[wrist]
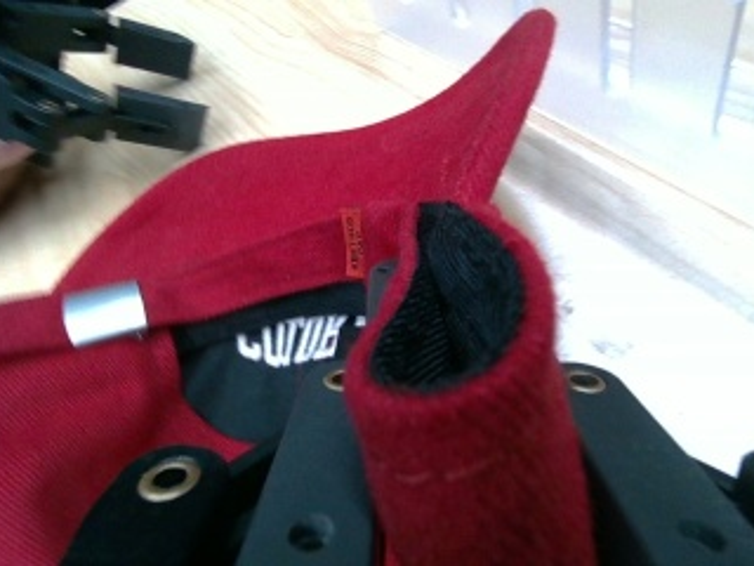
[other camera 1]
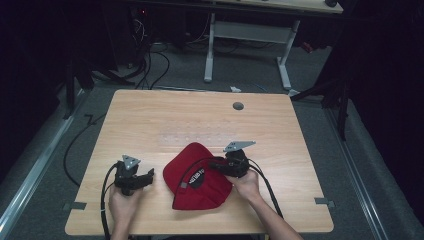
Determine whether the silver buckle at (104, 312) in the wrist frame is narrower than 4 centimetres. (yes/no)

yes

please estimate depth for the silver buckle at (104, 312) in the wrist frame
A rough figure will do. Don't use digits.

seventeen centimetres

